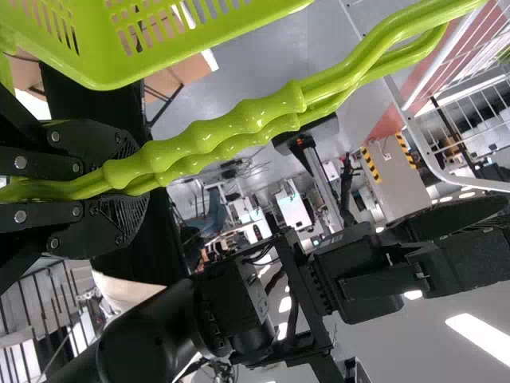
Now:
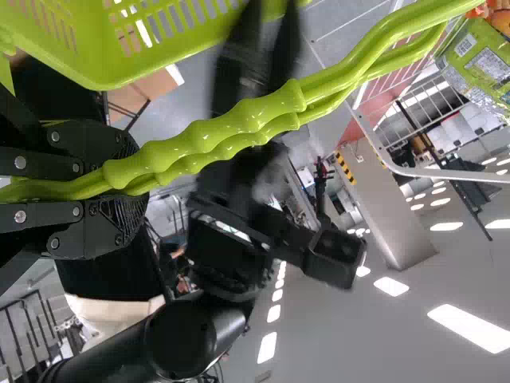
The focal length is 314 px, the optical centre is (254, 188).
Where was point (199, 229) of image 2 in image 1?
moved
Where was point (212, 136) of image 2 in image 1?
moved
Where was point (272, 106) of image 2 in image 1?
moved
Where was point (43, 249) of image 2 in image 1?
on the gripper
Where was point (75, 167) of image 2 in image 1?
on the gripper
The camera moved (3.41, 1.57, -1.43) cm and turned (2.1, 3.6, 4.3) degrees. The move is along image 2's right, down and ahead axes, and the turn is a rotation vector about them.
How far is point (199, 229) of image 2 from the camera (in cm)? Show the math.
In image 1: it moved, so can't triangulate
Depth by eye ≈ 30.4 cm
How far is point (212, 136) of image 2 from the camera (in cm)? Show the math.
In image 1: it moved, so can't triangulate
Depth by eye ≈ 13.7 cm
